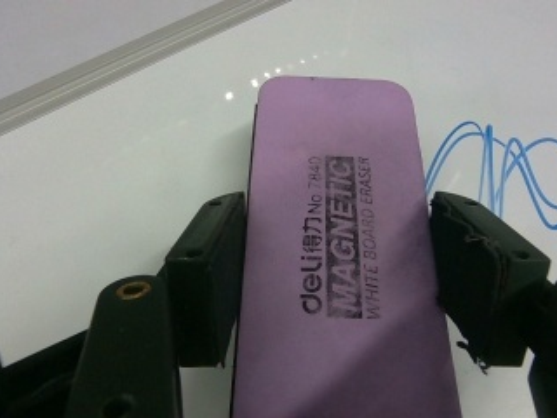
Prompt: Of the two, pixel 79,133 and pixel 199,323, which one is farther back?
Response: pixel 79,133

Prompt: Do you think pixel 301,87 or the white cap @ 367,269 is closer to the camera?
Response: This photo doesn't show any white cap.

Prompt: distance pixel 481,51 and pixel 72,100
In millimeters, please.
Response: 184 mm

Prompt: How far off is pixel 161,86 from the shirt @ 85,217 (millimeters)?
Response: I can't see the shirt here.

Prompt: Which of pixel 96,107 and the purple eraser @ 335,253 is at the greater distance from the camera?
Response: pixel 96,107

